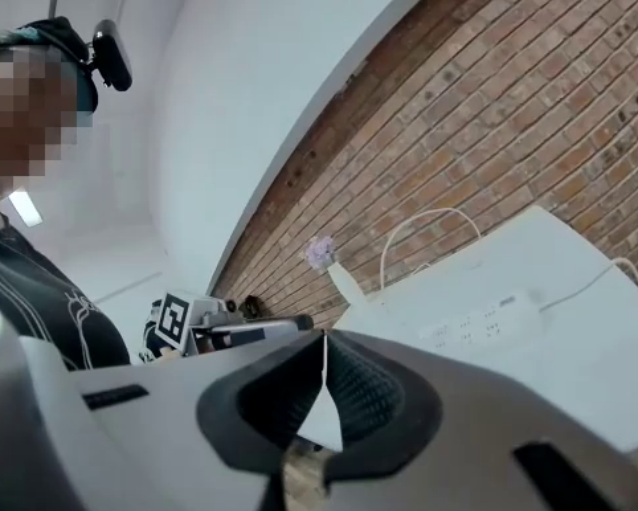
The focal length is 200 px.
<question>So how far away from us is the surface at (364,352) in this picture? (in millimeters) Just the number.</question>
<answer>87</answer>
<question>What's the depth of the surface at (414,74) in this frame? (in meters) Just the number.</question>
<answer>0.433</answer>
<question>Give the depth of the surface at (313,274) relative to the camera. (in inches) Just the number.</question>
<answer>41.7</answer>
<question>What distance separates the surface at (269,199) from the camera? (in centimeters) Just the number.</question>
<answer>103.0</answer>
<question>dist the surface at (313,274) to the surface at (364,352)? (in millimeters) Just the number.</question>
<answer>975</answer>
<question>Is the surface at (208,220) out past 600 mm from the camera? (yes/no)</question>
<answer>Yes.</answer>
